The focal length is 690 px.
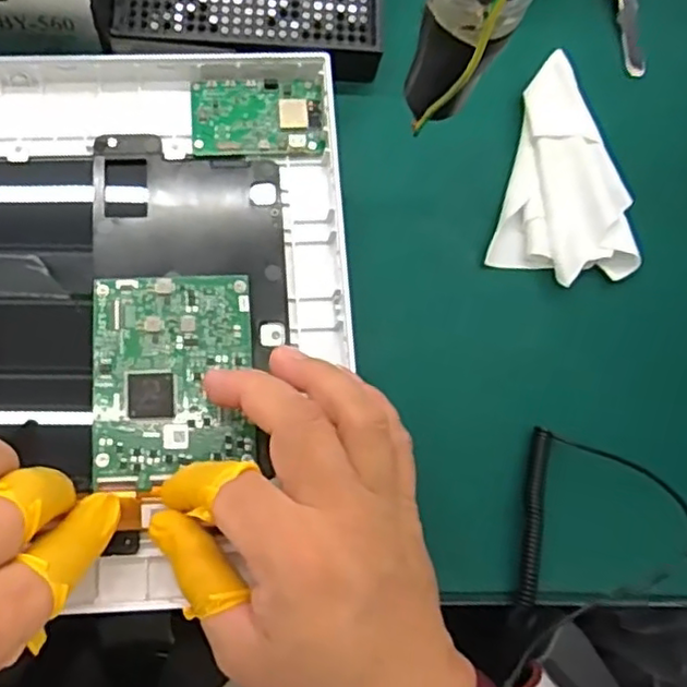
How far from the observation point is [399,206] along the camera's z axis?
1.189 ft

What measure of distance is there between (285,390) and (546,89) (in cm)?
23.1

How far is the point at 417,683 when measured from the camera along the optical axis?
0.812ft

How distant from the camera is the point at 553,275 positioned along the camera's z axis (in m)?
0.363

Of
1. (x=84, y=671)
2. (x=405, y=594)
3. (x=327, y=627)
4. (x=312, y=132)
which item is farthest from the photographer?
(x=84, y=671)

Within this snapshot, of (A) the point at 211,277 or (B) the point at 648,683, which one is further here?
(B) the point at 648,683

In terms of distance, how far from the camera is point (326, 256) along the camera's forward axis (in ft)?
1.092

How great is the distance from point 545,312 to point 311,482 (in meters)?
0.175

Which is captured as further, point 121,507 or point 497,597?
point 497,597

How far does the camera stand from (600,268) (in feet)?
1.208

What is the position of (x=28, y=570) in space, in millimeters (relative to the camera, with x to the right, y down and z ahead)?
(-102, 74, 211)

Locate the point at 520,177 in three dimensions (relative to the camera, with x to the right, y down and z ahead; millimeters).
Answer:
(88, -84, 372)

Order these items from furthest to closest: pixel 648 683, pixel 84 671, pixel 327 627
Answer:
pixel 648 683 > pixel 84 671 > pixel 327 627

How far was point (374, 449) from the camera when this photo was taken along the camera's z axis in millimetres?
256

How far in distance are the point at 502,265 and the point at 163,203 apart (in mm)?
171

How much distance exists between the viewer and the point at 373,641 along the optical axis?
235 mm

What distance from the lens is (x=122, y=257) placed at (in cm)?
30.7

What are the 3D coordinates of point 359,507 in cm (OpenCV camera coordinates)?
(0.5, 5.9, 24.9)

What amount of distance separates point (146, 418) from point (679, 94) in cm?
34.4

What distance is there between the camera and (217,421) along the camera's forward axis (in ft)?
0.965

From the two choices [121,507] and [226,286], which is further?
[226,286]

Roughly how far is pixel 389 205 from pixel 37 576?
24.2 centimetres

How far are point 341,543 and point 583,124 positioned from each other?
0.852ft
